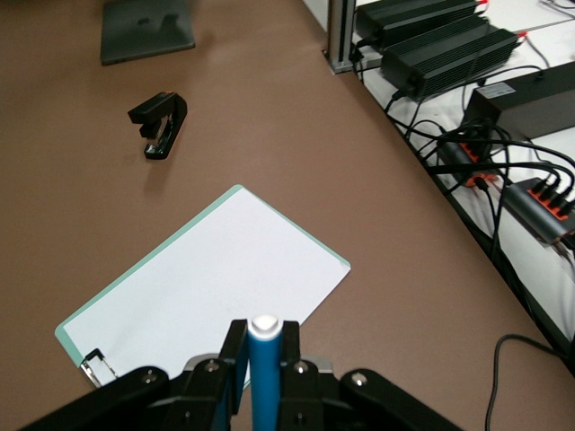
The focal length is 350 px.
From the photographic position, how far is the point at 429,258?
45.6 cm

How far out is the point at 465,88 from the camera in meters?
0.668

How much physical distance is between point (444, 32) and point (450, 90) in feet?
0.411

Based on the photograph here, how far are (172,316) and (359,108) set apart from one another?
477mm

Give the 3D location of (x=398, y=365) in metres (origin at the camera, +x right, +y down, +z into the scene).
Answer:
(0.120, 0.163, 0.381)

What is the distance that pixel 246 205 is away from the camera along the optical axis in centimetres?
52.0

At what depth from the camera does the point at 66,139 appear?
0.629 m

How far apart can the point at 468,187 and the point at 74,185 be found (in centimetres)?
62.6

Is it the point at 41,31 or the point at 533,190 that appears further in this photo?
the point at 41,31

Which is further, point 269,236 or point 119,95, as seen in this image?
point 119,95

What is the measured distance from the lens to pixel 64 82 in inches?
29.07

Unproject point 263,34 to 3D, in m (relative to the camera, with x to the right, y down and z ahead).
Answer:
(-0.061, -0.434, 0.820)

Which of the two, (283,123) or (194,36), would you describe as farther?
(194,36)

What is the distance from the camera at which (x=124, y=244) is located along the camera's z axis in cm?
48.9

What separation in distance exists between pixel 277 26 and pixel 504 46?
19.58 inches

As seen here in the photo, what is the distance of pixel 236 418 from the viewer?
1.173 ft

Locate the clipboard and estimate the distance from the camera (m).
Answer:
(216, 278), 0.450 m

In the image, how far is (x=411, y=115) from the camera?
24.97 inches

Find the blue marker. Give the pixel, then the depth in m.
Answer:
(263, 372), 0.143 m
